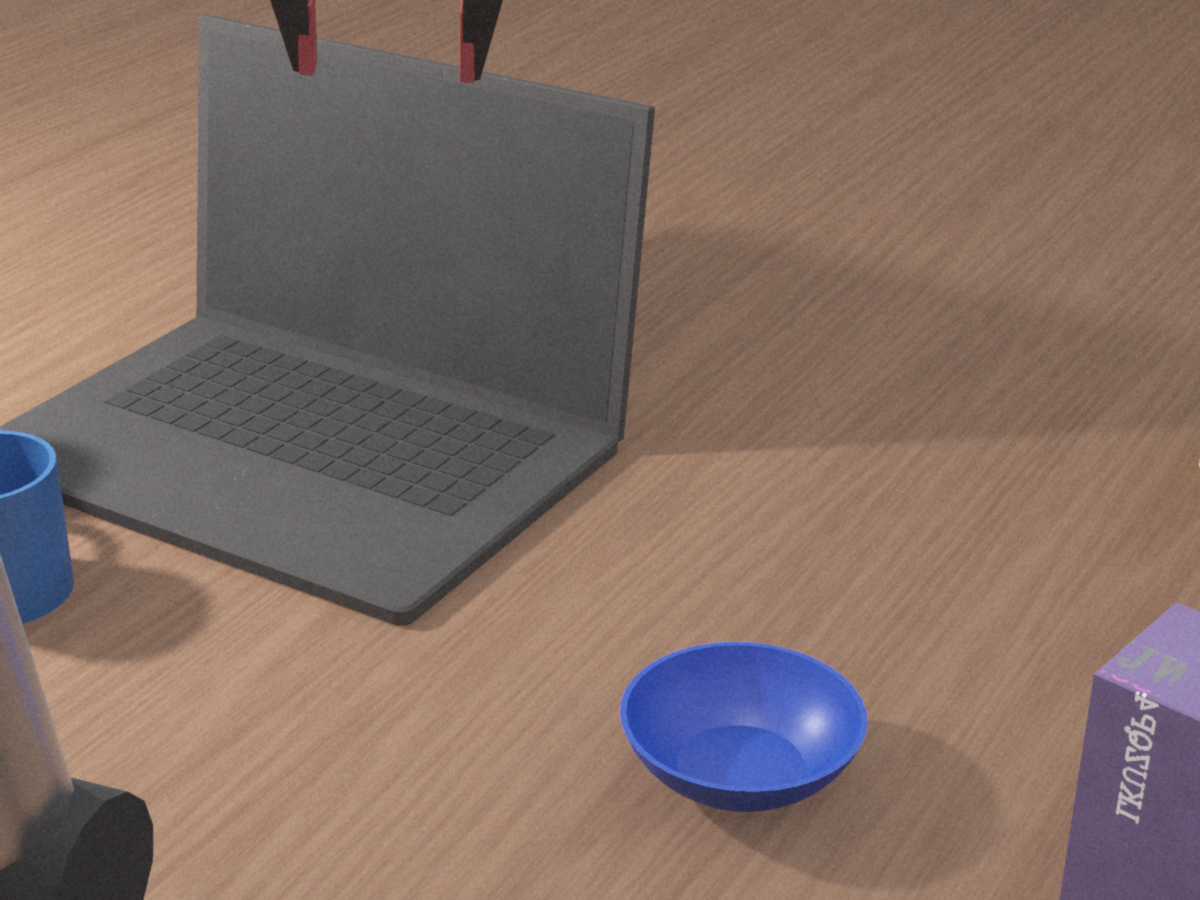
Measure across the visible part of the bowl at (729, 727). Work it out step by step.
Physical size: about 11.4 cm
Endpoints: (622, 727), (866, 727)
Size in the image = 866 - 622 = 244 px
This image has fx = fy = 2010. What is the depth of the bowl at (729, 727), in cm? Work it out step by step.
Distance = focal length * physical size / size in the image = 2010 * 11.4 / 244 = 93.9 cm
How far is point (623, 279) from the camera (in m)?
1.19
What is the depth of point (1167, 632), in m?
0.69
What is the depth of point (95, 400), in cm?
126.1
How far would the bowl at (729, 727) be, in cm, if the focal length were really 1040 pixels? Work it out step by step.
Distance = focal length * physical size / size in the image = 1040 * 11.4 / 244 = 48.6 cm
